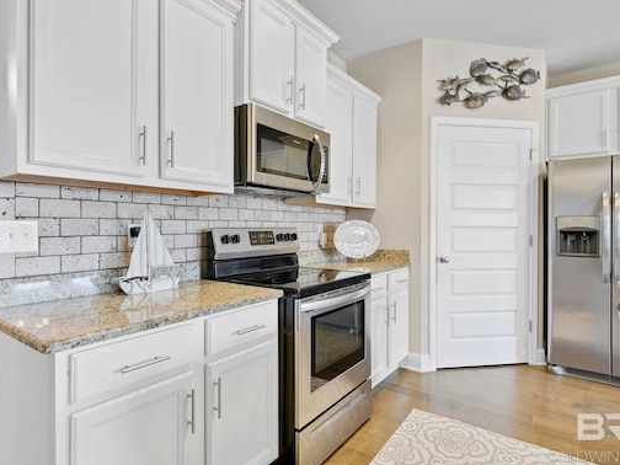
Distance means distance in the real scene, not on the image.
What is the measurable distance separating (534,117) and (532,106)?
10cm

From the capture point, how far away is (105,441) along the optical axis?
109 cm

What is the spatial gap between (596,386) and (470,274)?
1148mm

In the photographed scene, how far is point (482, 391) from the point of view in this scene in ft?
8.96

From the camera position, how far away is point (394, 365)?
9.38 ft

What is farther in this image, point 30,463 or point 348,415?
point 348,415

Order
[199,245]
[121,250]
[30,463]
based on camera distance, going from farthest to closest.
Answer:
[199,245] > [121,250] > [30,463]

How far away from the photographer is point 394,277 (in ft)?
9.46

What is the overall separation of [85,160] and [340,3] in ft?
6.92

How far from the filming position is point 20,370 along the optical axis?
116 cm

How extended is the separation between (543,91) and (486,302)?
6.07 feet

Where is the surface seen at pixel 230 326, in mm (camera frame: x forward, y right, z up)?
(1470, -303, -359)

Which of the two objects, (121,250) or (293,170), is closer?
(121,250)

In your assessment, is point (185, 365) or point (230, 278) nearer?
point (185, 365)

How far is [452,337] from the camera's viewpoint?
3.19 meters

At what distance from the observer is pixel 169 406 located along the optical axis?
49.3 inches

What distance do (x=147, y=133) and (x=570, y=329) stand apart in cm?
327

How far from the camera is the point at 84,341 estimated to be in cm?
102

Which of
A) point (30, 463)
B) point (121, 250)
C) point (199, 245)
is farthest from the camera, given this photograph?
point (199, 245)

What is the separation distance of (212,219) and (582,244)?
110 inches

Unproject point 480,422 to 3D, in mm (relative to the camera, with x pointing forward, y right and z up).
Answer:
(2291, 1005, -1122)

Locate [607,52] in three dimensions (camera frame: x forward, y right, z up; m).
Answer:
(3.37, 2.57, 1.56)

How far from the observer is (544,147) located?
3347mm
